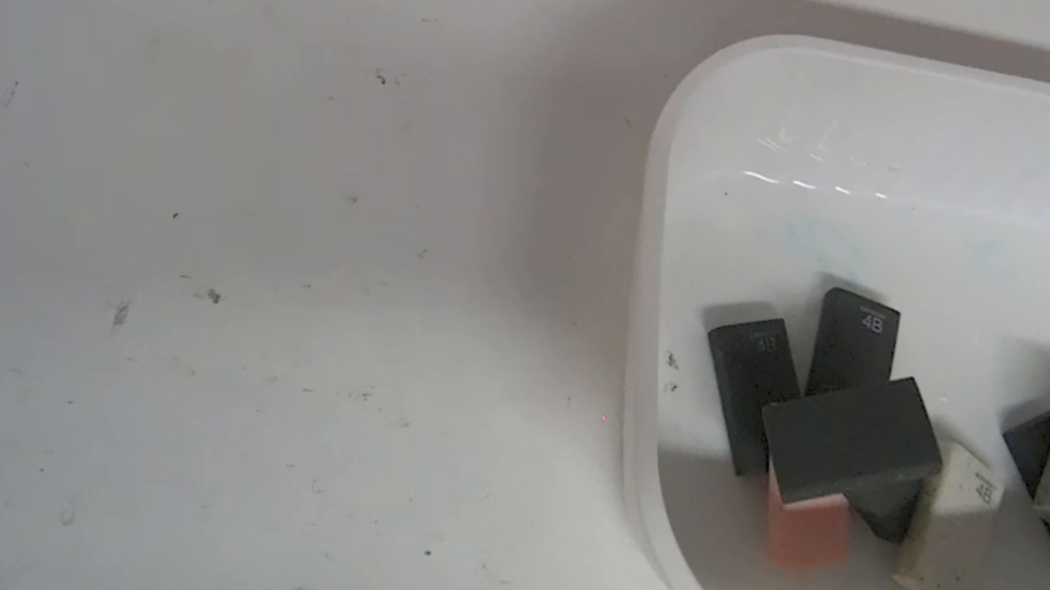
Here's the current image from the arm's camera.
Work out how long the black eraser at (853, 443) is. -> 4.6 centimeters
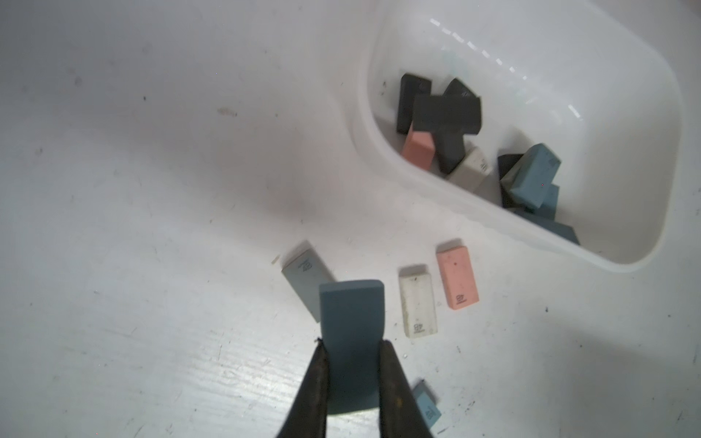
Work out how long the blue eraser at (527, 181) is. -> 4.8 centimeters
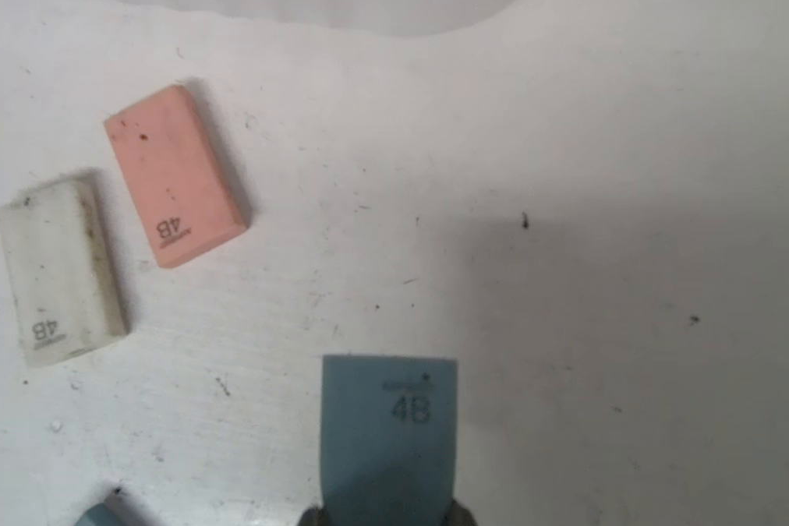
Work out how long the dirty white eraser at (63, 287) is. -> 4.6 centimeters
